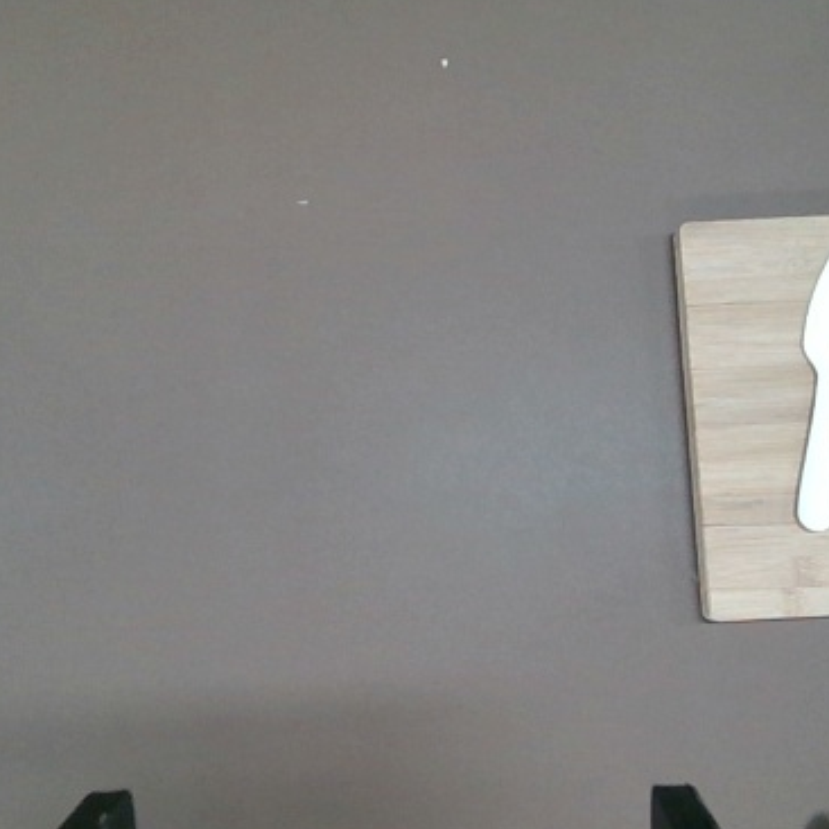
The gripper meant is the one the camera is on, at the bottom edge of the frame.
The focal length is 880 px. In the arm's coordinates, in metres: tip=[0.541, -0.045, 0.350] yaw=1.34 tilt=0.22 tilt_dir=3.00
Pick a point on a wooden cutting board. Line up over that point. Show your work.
Wooden cutting board: at (737, 437)
Going straight down, the gripper lands at: (440, 647)
Offset right in the picture ≈ 0.175 m
Offset up in the picture ≈ 0.119 m
Picture right, in the arm's axes = (cos(yaw), sin(yaw)) = (cos(1.34), sin(1.34)) = (0.229, 0.973)
Picture up, in the arm's axes = (-sin(yaw), cos(yaw)) = (-0.973, 0.229)
Move = offset right · picture right + offset up · picture up = 0.175 · (0.229, 0.973) + 0.119 · (-0.973, 0.229) = (-0.076, 0.198) m
Target = tip + move = (0.541, -0.045) + (-0.076, 0.198) = (0.465, 0.153) m
Length of the move = √((-0.076)² + 0.198²) = 0.212 m
Lined up to begin with (within 0.02 m)? 0.212 ≥ 0.02, so no
